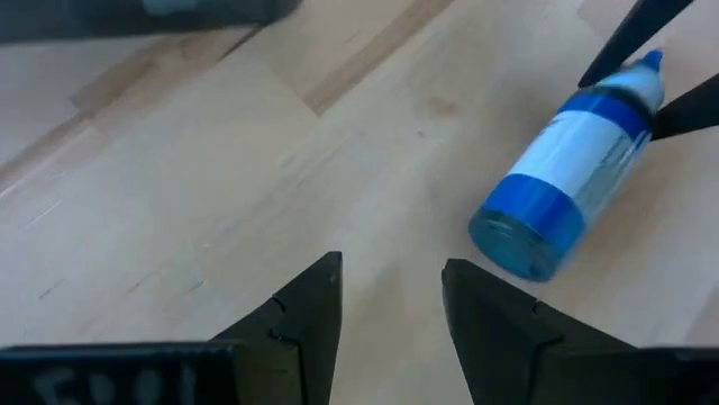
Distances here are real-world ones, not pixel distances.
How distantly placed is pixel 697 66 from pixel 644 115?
0.312 feet

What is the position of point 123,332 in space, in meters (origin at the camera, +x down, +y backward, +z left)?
(0.043, -0.122, 0.081)

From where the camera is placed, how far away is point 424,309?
0.140 metres

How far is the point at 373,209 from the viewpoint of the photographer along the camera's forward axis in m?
0.145

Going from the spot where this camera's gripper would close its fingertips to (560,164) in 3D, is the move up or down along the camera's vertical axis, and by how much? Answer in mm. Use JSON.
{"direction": "up", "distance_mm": 34}

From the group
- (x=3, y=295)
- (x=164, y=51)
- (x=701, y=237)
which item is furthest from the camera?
(x=701, y=237)

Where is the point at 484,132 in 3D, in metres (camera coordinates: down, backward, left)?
(-0.033, -0.160, -0.054)

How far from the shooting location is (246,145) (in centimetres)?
14.1

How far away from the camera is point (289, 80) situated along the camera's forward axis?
149 millimetres

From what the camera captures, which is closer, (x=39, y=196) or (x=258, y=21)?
(x=39, y=196)

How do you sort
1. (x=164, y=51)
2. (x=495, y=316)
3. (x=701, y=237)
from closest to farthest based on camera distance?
(x=495, y=316)
(x=164, y=51)
(x=701, y=237)

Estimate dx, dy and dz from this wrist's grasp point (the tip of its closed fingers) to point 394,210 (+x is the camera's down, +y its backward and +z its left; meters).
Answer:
(-0.017, -0.037, -0.003)

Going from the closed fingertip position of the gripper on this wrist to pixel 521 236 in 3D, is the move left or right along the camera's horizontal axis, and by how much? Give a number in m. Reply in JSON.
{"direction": "right", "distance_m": 0.044}

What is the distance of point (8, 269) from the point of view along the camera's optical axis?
12.0 centimetres

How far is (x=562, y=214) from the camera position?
12.1cm

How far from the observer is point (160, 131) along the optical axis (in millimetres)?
137

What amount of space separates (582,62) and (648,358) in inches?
7.04

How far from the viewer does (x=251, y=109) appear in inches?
5.68

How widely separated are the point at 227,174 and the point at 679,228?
20.2 centimetres

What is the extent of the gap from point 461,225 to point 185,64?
0.128 metres

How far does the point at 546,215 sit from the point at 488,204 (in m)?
0.020

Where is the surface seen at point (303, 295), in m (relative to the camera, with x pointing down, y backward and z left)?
(0.019, -0.076, 0.012)

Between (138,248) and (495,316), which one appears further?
(138,248)

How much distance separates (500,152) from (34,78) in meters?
0.185

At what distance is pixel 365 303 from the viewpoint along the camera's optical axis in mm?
137

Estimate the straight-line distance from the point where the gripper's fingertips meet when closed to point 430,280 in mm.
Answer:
39
